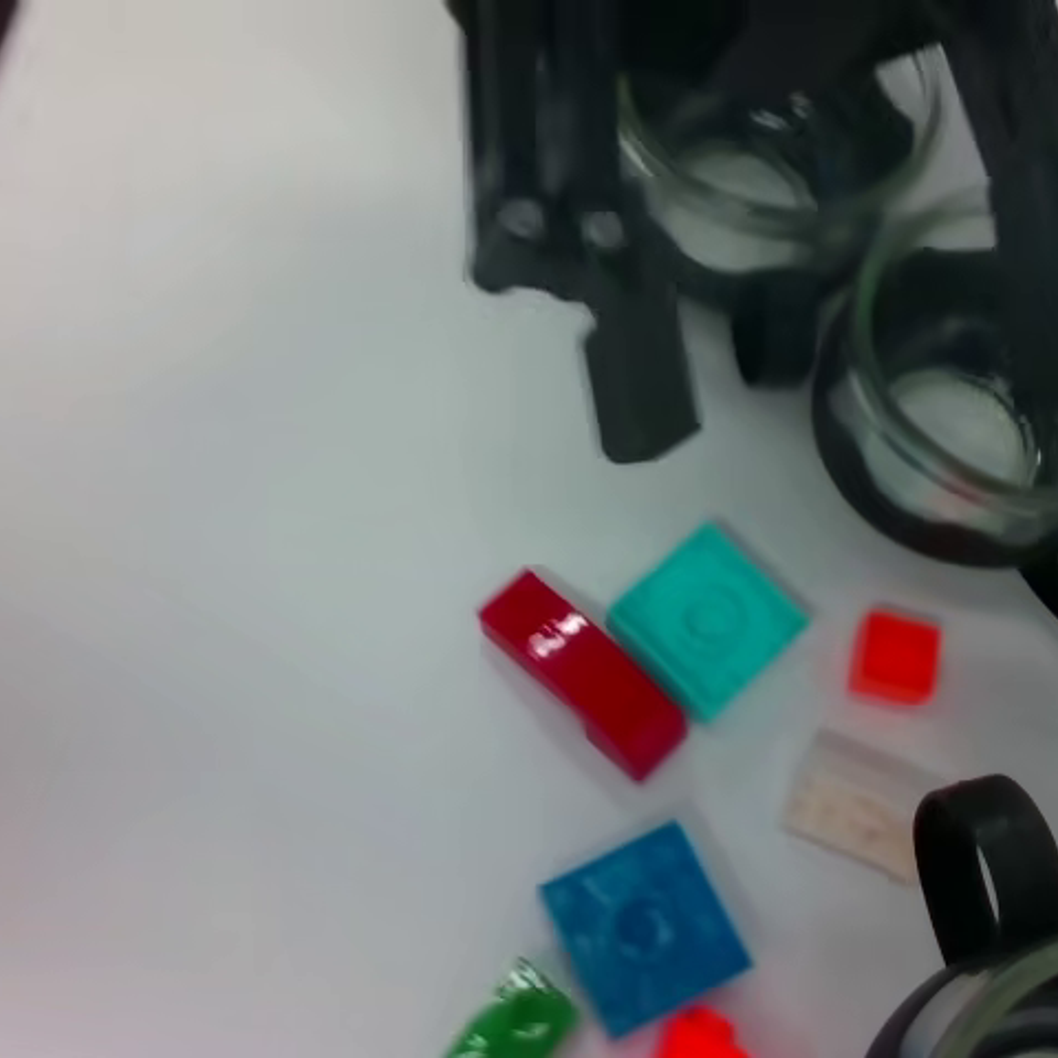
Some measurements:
### Would the blue block at (646, 931) make it through a 0.53 in-wide passage?
Nope

### distance from camera to the blue block at (646, 931)?
10 in

